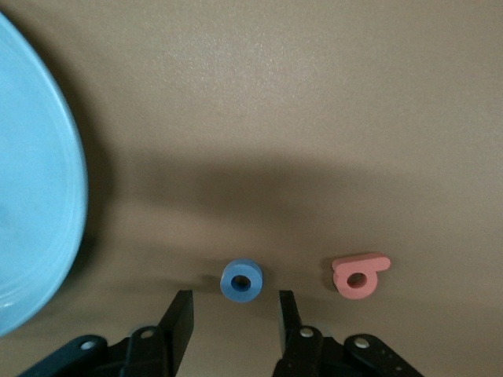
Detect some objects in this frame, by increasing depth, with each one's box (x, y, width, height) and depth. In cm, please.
blue plate: [0, 13, 87, 322], 16.1 cm
blue ring: [220, 258, 43, 44], 18.4 cm
pink letter toy: [332, 252, 59, 47], 18.6 cm

